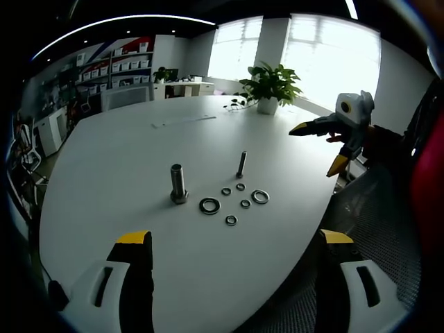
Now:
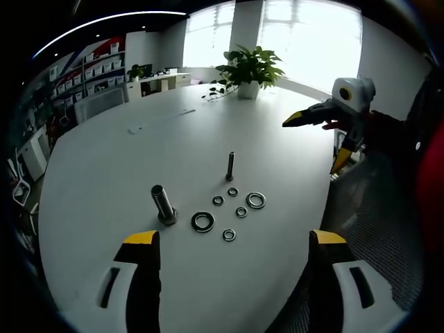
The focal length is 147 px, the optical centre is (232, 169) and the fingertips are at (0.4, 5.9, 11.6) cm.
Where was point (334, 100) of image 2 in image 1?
[336, 114]
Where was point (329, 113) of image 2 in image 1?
[333, 126]
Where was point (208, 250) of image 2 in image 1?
[211, 231]
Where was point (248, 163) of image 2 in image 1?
[259, 166]
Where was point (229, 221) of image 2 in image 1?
[233, 209]
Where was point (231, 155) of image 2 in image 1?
[243, 153]
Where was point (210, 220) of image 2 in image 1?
[216, 205]
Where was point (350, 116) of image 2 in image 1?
[351, 128]
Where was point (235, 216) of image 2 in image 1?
[239, 206]
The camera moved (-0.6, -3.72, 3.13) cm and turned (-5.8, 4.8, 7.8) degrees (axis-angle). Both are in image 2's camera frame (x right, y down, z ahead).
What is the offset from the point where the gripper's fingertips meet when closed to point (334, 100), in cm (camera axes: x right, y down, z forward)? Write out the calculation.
In image 1: (336, 114)
Lens distortion: large, but it mostly cancels out here
Without the rotation = (336, 114) rotated by (5.8, -4.8, -7.8) degrees = (314, 87)
Shift in x = 314 - 334 = -20 px
Pixels from centre = 314 - 232 = 82 px
Depth = (focal length · move right - pixels from centre · move ahead) / shift = (147 · (-0.6) - 82 · 3.13) / (-20) = (-88.2 - 256.66) / (-20) = -344.86 / (-20) = 17.2 cm
Right of the camera ≈ 16.1 cm
Down from the camera ≈ -10.9 cm
From the fingertips = (right, down, depth) - fingertips = (16.1, -10.9, 17.2) - (0.4, 5.9, 11.6) = (15.7, -16.8, 5.6) cm
If I closed now, would that point be between the fingertips? no
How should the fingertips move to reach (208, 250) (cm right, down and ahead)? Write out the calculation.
In image 1: (211, 231)
Lens distortion: too large to triangulate
Depth ≈ 18.0 cm
Right of the camera ≈ -3.3 cm
Down from the camera ≈ 11.2 cm
From the fingertips = (right, down, depth) - fingertips = (-3.3, 11.2, 18.0) - (0.4, 5.9, 11.6) = (-3.7, 5.3, 6.4) cm
If I closed now, would that point be between the fingertips? no
